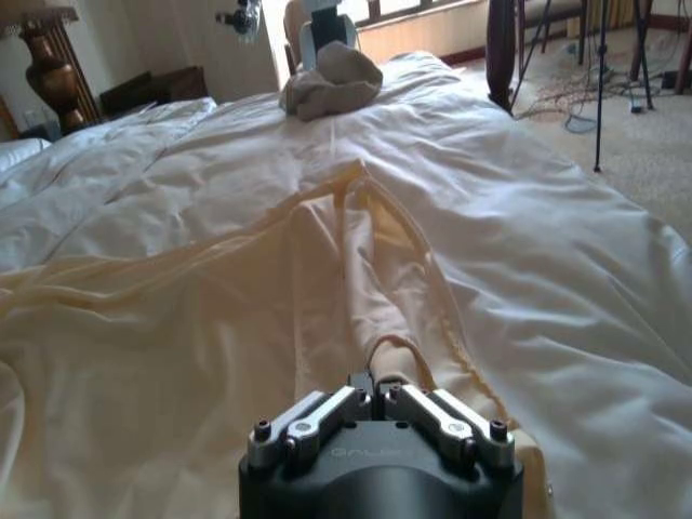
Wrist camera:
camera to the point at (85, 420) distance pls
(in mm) The camera is 406 mm from the point at (85, 420).
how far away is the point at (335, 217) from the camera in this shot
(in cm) Maybe 51.8 cm.
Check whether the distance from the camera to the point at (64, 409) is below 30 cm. nope
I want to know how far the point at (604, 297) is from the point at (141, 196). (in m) Looks like 0.939 m.
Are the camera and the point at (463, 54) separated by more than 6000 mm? nope
